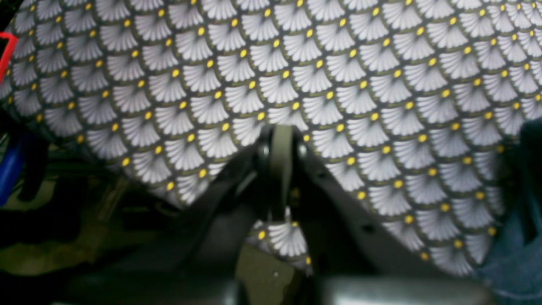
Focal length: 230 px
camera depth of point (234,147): 176 mm
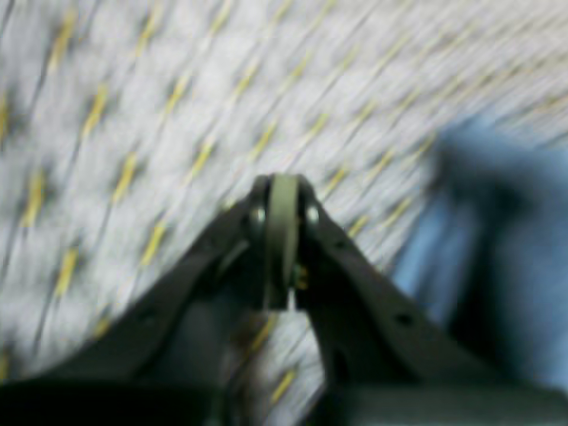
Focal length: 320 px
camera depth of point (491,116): 208 mm
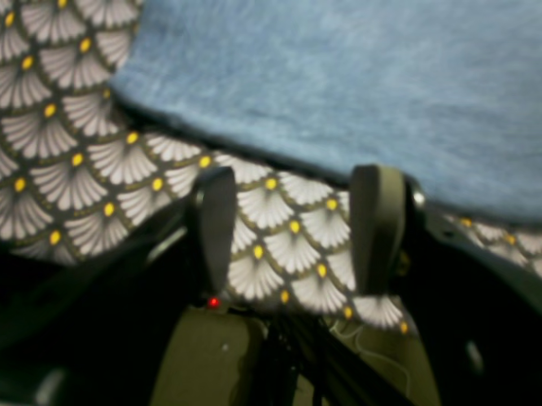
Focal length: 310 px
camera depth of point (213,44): 182 mm
